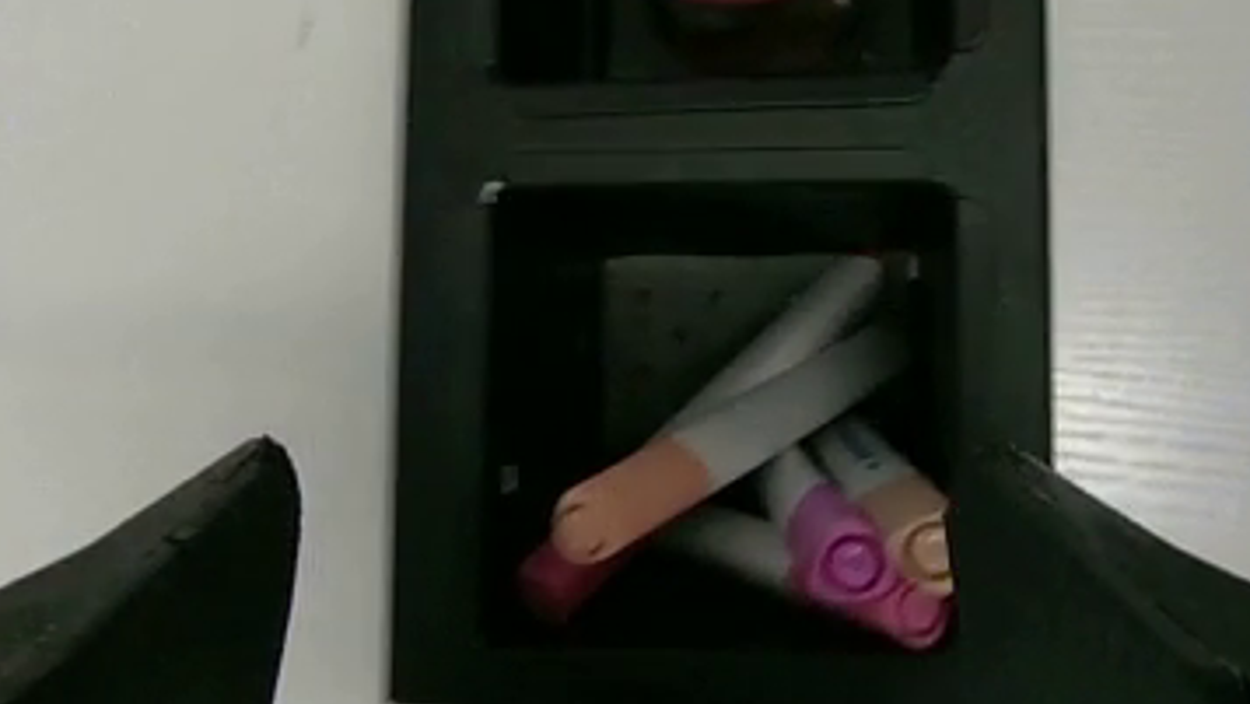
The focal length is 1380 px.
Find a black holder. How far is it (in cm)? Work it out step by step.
Position in the image: (635, 169)
Edge pixels: (407, 137), (1044, 152)
Size in the image = √((1044 - 407)² + (152 - 137)²) = 637 px
Physical size ≈ 10.3 cm
Distance from the camera = focal length × physical size / size in the image = 1380 × 10.3 / 637 = 22.3 cm
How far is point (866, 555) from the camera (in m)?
0.20
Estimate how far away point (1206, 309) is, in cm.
33.6
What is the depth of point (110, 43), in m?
0.38
